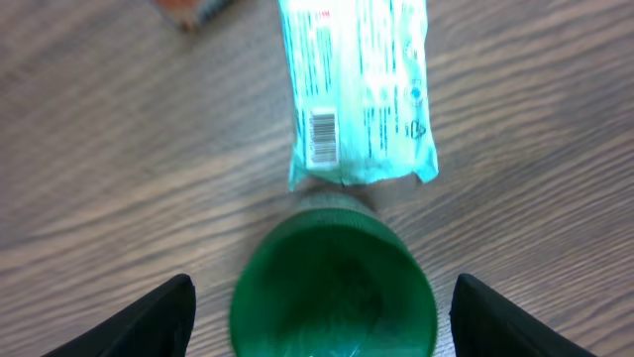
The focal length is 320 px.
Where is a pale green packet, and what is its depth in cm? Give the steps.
Pixel: (355, 39)
Opposite edges: (293, 94), (426, 87)
Size in the image = sqrt((426 - 293)^2 + (94 - 87)^2) = 133 px
Real size: about 6.3 cm
Depth = focal length * real size / size in the image = 320 * 6.3 / 133 = 15.2 cm
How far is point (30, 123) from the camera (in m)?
0.181
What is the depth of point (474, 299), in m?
0.074
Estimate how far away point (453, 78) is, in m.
0.174
